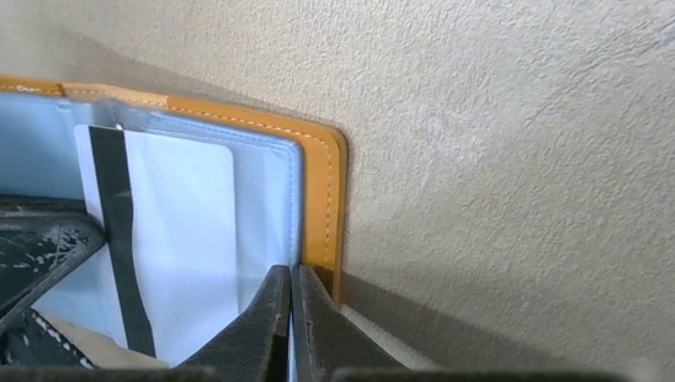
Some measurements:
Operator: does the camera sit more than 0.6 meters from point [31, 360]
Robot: no
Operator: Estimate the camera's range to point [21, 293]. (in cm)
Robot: 16.2
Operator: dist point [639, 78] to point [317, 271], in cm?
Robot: 8.6
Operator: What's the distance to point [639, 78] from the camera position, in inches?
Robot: 3.6
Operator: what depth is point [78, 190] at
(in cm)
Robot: 17.0
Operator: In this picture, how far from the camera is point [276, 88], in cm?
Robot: 13.8
